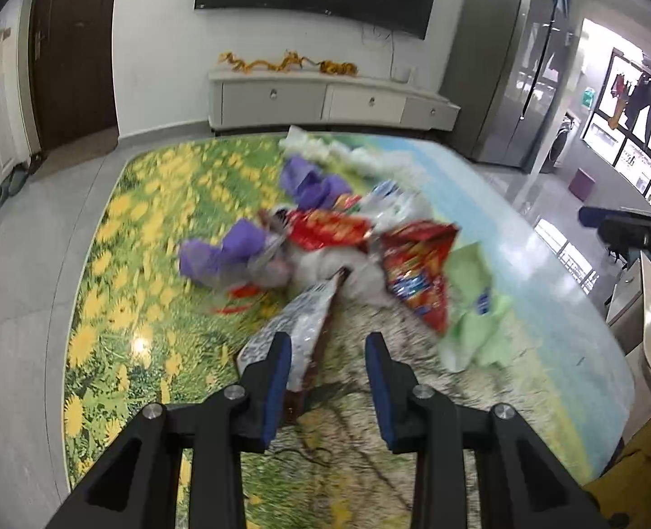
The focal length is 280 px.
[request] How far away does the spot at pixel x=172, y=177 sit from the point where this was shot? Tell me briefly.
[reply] The depth of the spot at pixel x=172, y=177 is 303 millimetres.
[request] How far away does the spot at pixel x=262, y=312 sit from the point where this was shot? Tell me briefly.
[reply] The depth of the spot at pixel x=262, y=312 is 195 millimetres.
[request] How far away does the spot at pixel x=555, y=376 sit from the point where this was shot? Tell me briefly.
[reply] The depth of the spot at pixel x=555, y=376 is 178 millimetres.
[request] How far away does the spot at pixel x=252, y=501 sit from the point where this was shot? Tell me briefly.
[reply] The depth of the spot at pixel x=252, y=501 is 107 millimetres.
